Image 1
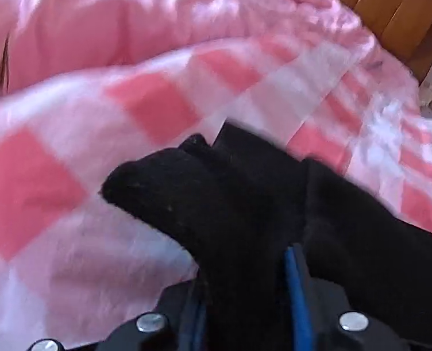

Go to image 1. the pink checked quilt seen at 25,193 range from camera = 15.6 centimetres
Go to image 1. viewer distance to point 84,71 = 35.5 centimetres
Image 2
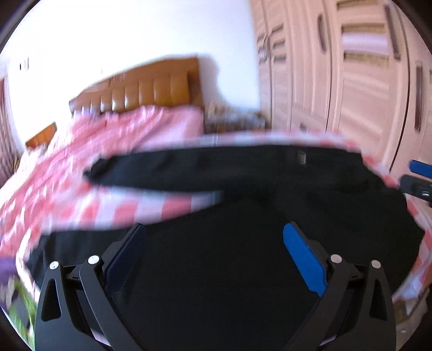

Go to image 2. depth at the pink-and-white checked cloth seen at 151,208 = 31.5 centimetres
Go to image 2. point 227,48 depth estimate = 135.0 centimetres
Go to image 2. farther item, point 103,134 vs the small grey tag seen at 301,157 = point 103,134
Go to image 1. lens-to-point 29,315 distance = 12.3 centimetres
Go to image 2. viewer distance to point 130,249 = 8.5 centimetres
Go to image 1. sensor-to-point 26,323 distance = 12.0 centimetres
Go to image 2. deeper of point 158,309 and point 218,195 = point 218,195
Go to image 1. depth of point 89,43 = 35.2 centimetres
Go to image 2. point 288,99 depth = 102.7 centimetres
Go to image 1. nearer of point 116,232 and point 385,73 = point 116,232
